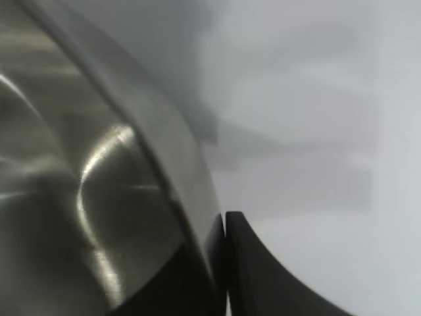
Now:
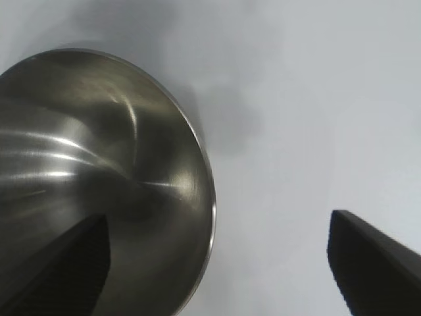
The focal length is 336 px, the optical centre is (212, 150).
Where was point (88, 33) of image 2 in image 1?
out of view
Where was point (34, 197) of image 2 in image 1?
out of view
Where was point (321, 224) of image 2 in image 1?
[300, 111]
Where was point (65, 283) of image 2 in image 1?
on the gripper
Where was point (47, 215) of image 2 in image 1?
out of view
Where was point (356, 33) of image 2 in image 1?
out of view
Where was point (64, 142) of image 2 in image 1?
out of view
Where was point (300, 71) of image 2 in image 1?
out of view
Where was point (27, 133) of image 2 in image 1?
out of view
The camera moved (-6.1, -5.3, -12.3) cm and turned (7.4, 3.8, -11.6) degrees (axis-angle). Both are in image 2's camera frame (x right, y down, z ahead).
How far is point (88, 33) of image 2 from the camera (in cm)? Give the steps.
Same point in image 1: out of view, so can't triangulate
Depth by eye ≈ 32.6 cm
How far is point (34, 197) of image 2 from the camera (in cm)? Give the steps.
Same point in image 1: out of view, so can't triangulate
Depth by eye ≈ 28.7 cm
